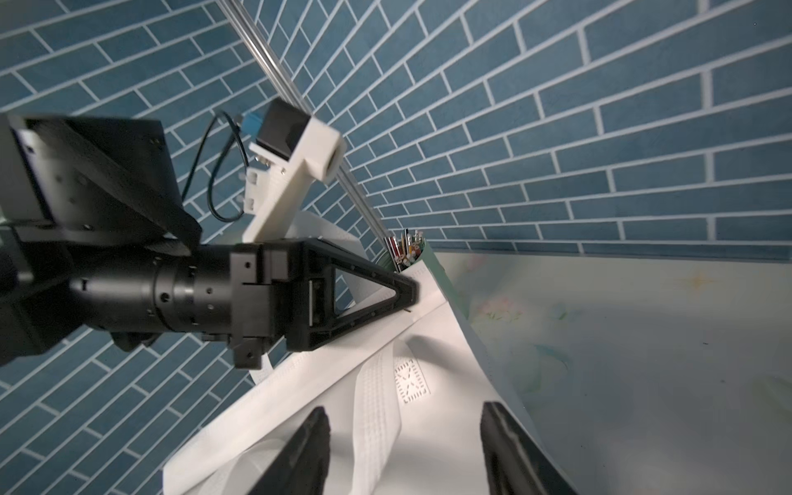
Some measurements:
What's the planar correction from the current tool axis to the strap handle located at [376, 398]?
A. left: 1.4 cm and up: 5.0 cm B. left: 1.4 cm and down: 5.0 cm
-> B
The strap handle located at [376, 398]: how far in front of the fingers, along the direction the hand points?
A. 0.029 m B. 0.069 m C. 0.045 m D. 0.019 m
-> C
